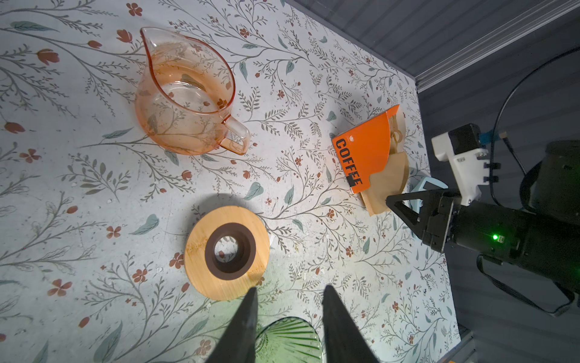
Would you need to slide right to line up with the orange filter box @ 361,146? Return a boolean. True
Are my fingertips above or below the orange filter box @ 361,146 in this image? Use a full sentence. In the image, the fingertips are below the orange filter box @ 361,146.
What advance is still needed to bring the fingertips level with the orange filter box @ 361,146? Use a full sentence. Looking down the gripper's axis, the fingertips are behind the orange filter box @ 361,146 by 0.278 metres.
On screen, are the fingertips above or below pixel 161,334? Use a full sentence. The fingertips appear above pixel 161,334 in the frame.
